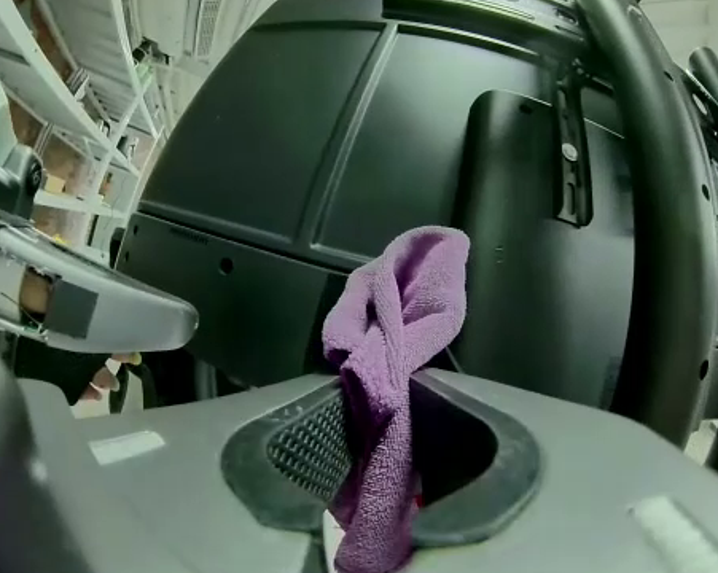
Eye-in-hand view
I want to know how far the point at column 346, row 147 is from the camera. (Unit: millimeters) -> ~207mm
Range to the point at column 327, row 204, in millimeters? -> ~207mm
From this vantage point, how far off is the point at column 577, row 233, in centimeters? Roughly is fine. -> ~15cm
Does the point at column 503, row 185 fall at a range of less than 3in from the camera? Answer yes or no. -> no
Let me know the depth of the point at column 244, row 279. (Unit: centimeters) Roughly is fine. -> ~18cm
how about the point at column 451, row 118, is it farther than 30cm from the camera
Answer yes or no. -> no
